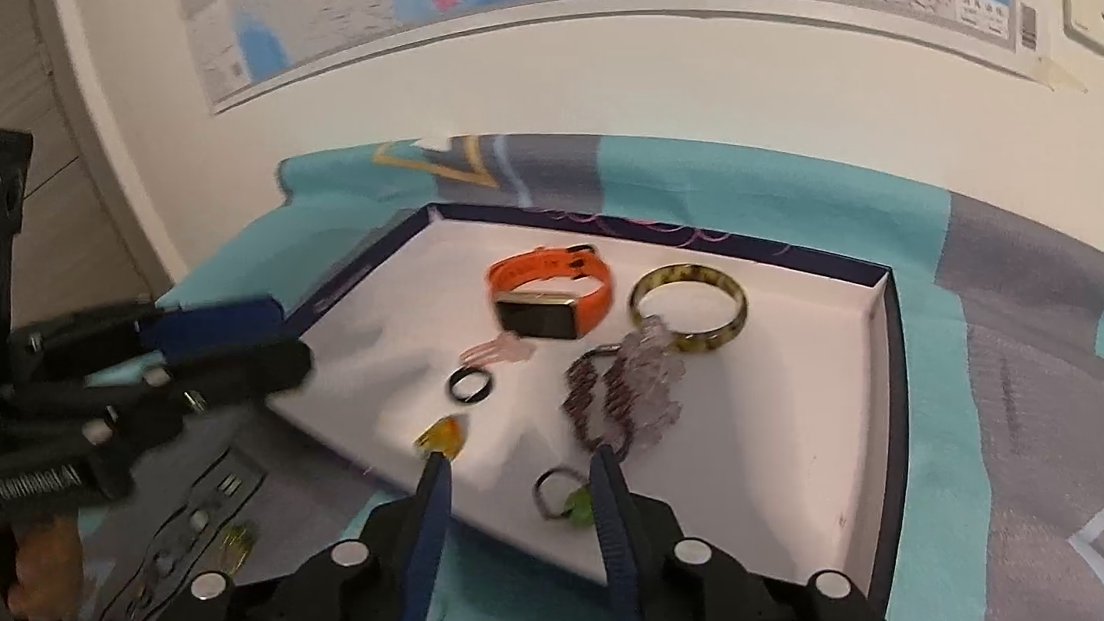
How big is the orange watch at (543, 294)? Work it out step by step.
Physical size ≈ 6.0 cm
Edge pixels: (490, 298), (612, 289)
Size in pixels = √((612 − 490)² + (298 − 289)²) = 122 px
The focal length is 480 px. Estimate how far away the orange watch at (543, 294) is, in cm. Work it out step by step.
Distance from the camera = focal length × physical size ÷ size in pixels = 480 × 6.0 ÷ 122 = 23.6 cm
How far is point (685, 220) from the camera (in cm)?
31.5
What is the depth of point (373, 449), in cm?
21.0
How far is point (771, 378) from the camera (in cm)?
19.2
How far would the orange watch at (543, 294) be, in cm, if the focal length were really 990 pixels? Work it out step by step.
Distance from the camera = focal length × physical size ÷ size in pixels = 990 × 6.0 ÷ 122 = 48.7 cm
